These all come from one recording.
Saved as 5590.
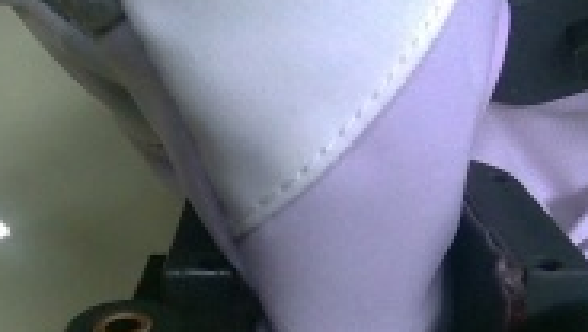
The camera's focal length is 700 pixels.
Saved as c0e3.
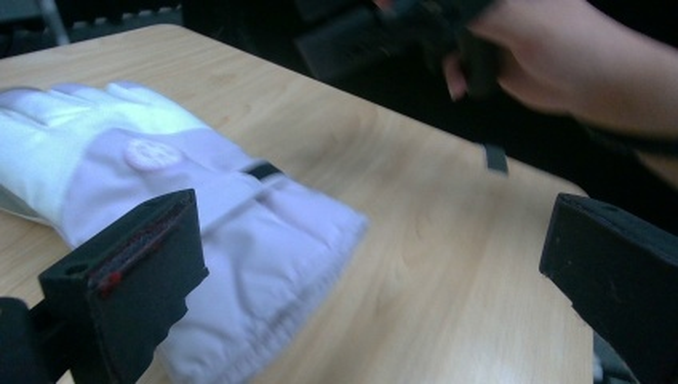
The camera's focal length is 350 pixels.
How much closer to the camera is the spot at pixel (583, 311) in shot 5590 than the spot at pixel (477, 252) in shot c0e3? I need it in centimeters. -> 19.0 cm.
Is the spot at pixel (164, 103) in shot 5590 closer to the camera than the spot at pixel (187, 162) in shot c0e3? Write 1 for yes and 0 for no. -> 1
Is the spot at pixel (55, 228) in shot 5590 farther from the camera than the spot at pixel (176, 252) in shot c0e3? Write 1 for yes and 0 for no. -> 1
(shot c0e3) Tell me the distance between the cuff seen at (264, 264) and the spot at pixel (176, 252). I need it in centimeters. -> 7.7 cm.
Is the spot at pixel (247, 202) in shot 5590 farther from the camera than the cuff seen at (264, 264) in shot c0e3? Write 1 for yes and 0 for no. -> 0
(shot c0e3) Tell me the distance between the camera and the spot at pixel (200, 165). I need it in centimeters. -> 19.0 cm.
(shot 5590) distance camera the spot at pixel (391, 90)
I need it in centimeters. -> 7.1 cm.
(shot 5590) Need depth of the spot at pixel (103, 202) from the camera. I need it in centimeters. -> 21.1 cm.
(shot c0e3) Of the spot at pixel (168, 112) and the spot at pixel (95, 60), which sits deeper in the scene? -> The spot at pixel (95, 60).
